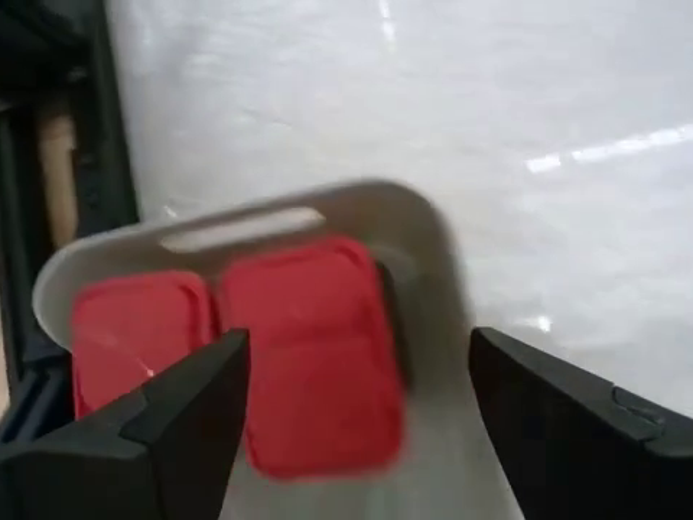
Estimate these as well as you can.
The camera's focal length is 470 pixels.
* **fingertip-to-red lid at x=301, y=295 lateral offset:** left: 1.5 centimeters
* **remaining TCP advance to the red lid at x=301, y=295:** 2.9 centimeters
